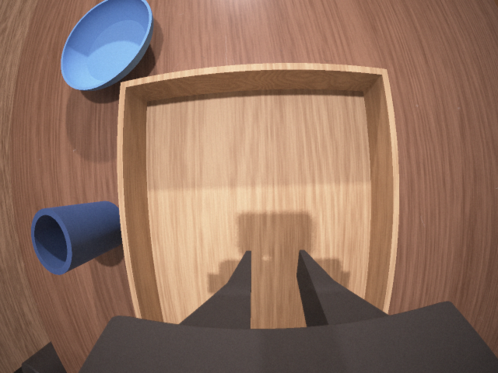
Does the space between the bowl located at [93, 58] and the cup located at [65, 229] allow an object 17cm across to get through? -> Nope
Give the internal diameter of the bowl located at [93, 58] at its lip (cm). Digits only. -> 10
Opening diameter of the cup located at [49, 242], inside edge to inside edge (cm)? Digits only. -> 4
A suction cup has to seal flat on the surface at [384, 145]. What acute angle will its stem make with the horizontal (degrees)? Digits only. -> 0
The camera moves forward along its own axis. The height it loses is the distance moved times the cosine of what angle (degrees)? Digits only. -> 4
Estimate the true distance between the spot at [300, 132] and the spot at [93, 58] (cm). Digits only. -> 21
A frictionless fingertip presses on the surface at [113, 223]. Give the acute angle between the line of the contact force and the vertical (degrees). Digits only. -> 89
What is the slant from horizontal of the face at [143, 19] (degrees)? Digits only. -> 47
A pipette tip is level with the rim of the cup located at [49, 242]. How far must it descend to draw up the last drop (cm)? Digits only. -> 7
